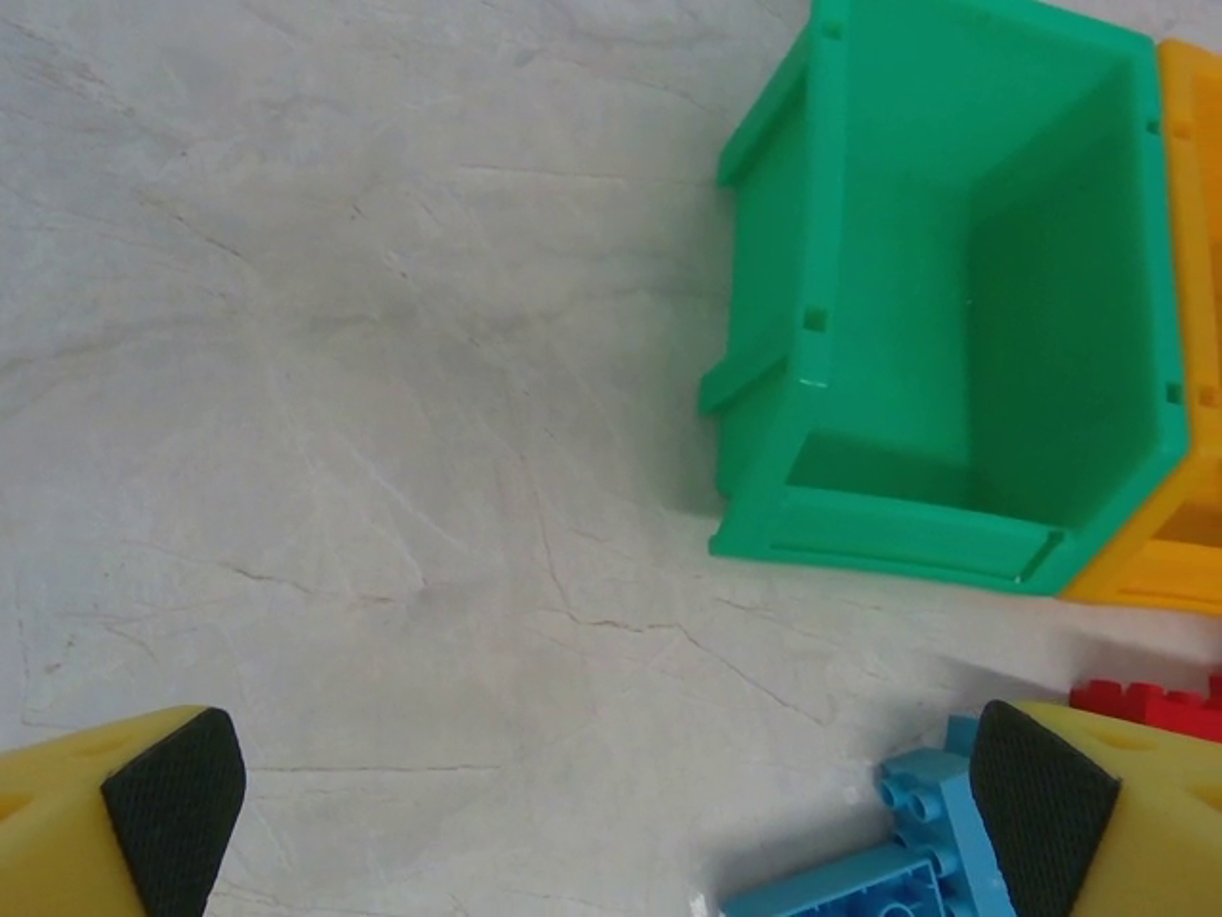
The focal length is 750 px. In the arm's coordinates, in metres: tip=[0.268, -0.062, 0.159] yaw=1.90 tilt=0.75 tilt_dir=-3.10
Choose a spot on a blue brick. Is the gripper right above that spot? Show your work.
Blue brick: at (923, 784)
Where the gripper would land: (483, 692)
Gap right in the picture ≈ 0.133 m
Gap up in the picture ≈ -0.029 m
Picture right, in the arm's axes = (cos(yaw), sin(yaw)) = (cos(1.90), sin(1.90)) = (-0.323, 0.946)
Picture up, in the arm's axes = (-sin(yaw), cos(yaw)) = (-0.946, -0.323)
Move = gap right × picture right + gap up × picture up = 0.133 × (-0.323, 0.946) + (-0.029) × (-0.946, -0.323) = (-0.016, 0.135) m
New position = tip + move = (0.268, -0.062) + (-0.016, 0.135) = (0.252, 0.073) m
Distance to move = √((-0.016)² + 0.135²) = 0.136 m
Lined up (within 0.02 m)? 0.136 ≥ 0.02, so no
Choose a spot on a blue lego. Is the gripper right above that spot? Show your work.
Blue lego: at (888, 879)
Where the gripper would land: (483, 692)
Gap right in the picture ≈ 0.125 m
Gap up in the picture ≈ -0.058 m
Picture right, in the arm's axes = (cos(yaw), sin(yaw)) = (cos(1.90), sin(1.90)) = (-0.323, 0.946)
Picture up, in the arm's axes = (-sin(yaw), cos(yaw)) = (-0.946, -0.323)
Move = gap right × picture right + gap up × picture up = 0.125 × (-0.323, 0.946) + (-0.058) × (-0.946, -0.323) = (0.014, 0.137) m
New position = tip + move = (0.268, -0.062) + (0.014, 0.137) = (0.282, 0.075) m
Distance to move = √(0.014² + 0.137²) = 0.138 m
Lined up (within 0.02 m)? 0.138 ≥ 0.02, so no
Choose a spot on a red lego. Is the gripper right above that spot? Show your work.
Red lego: at (1177, 711)
Where the gripper would land: (483, 692)
Gap right in the picture ≈ 0.223 m
Gap up in the picture ≈ -0.009 m
Picture right, in the arm's axes = (cos(yaw), sin(yaw)) = (cos(1.90), sin(1.90)) = (-0.323, 0.946)
Picture up, in the arm's axes = (-sin(yaw), cos(yaw)) = (-0.946, -0.323)
Move = gap right × picture right + gap up × picture up = 0.223 × (-0.323, 0.946) + (-0.009) × (-0.946, -0.323) = (-0.064, 0.214) m
New position = tip + move = (0.268, -0.062) + (-0.064, 0.214) = (0.204, 0.152) m
Distance to move = √((-0.064)² + 0.214²) = 0.223 m
Lined up (within 0.02 m)? 0.223 ≥ 0.02, so no
